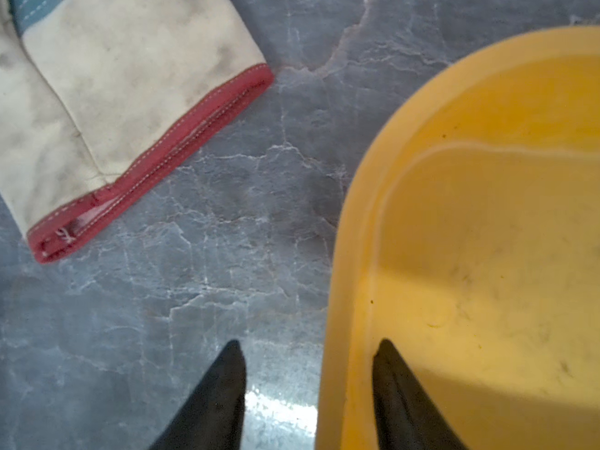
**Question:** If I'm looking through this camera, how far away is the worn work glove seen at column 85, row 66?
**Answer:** It's 12.5cm away.

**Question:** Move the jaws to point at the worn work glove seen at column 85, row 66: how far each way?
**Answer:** Correction is 9.1cm left and 7.2cm up.

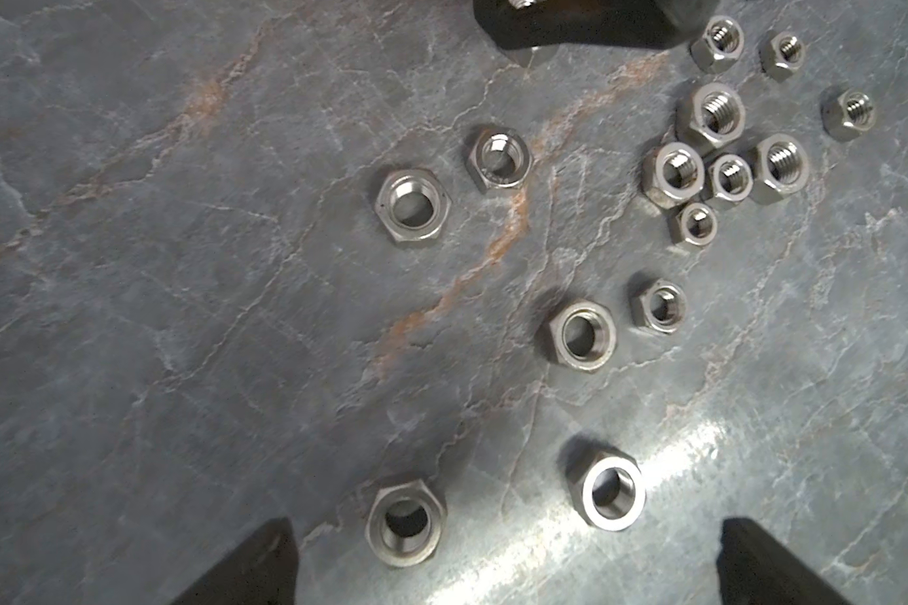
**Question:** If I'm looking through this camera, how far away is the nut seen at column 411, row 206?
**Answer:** It's 16.2cm away.

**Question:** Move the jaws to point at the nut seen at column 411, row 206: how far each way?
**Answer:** Correction is 3.3cm left and 4.1cm up.

